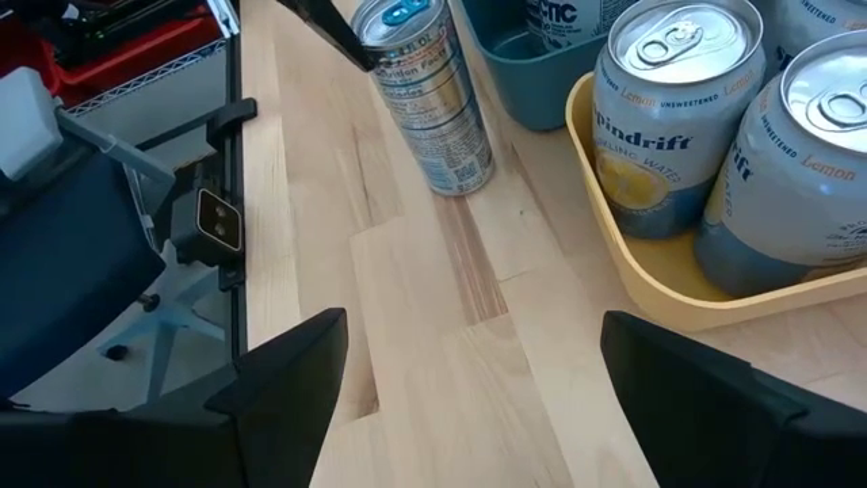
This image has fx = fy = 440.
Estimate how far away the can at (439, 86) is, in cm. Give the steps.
Physical size ≈ 4.9 cm
Edge pixels: (389, 108), (468, 75)
Apparent size = √((468 - 389)² + (108 - 75)²) = 86 px
Depth = focal length × physical size / apparent size = 440 × 4.9 / 86 = 25.1 cm
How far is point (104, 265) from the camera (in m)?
0.899
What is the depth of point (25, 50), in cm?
159.0
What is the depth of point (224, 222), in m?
0.348
